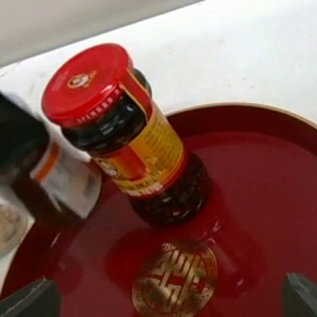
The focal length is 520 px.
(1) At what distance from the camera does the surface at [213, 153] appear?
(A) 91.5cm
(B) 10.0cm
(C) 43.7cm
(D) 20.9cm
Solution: C
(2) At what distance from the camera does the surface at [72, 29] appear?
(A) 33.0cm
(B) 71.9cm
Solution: B
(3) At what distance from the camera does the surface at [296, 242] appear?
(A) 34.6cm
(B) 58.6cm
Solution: A
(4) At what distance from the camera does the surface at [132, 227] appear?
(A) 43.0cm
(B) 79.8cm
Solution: A
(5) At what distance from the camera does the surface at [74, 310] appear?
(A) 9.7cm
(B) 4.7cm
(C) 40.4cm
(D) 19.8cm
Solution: C
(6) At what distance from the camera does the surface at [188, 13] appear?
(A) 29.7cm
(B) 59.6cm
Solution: B
